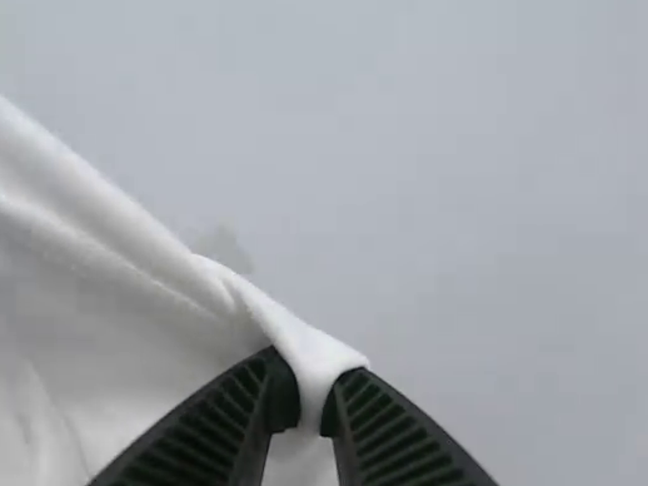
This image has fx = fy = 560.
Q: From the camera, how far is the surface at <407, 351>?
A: 249 millimeters
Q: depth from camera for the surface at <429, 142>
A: 264 millimeters
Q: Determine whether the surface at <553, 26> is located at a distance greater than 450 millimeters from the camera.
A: No
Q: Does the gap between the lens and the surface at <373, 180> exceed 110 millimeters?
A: Yes
